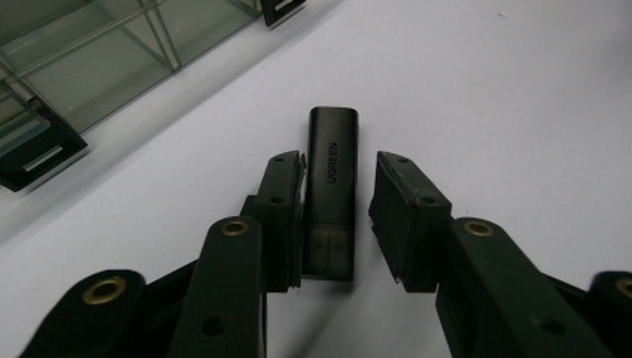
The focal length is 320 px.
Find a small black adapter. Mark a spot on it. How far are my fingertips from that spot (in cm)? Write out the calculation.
Where the fingertips would meet: at (343, 200), depth ≈ 11.4 cm
Small black adapter: at (333, 185), depth ≈ 9.9 cm
Forward = object depth - fingertip depth = 9.9 - 11.4 = -1.5 cm
Right of the fingertips ≈ -0.4 cm
Down from the fingertips ≈ -0.5 cm
Distance = sqrt(forward^2 + right^2 + down^2) = sqrt((-1.5)^2 + (-0.4)^2 + (-0.5)^2) = 1.6 cm
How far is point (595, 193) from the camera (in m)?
0.117
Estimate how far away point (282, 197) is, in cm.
7.3
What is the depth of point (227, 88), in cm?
13.7
